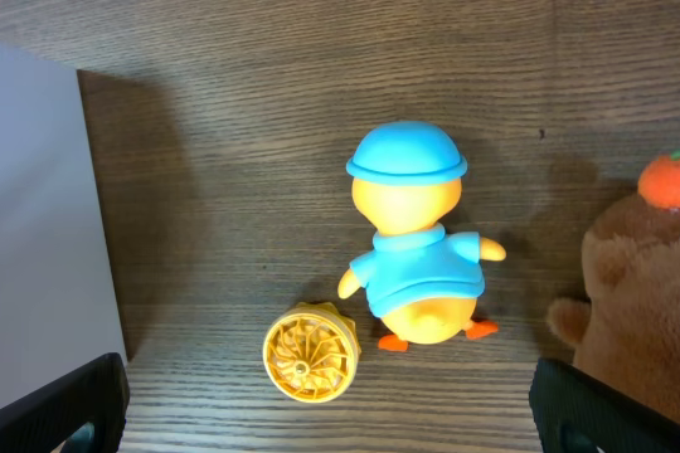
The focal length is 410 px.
**If the plush toy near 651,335 were spun around to face directly toward the blue cap near 407,155, which side of the picture would it be facing, right or left?
Options: right | left**
left

**If the plush toy were nudged slightly to the right in the image, would the gap between it and the duck in the photo shrink?
Options: no | yes**
no

**An arrow drawn on the photo from the yellow wheel to the duck points which way horizontally, right or left?
Options: left | right**
right

